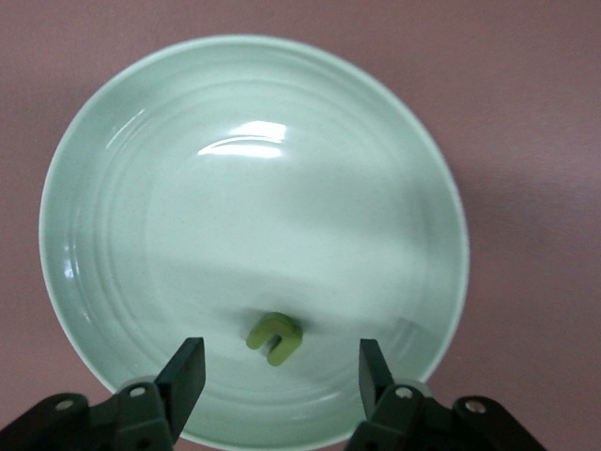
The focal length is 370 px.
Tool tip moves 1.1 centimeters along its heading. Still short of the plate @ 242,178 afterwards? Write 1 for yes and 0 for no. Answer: 1
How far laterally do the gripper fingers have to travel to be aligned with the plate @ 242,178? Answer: 0.020 meters left
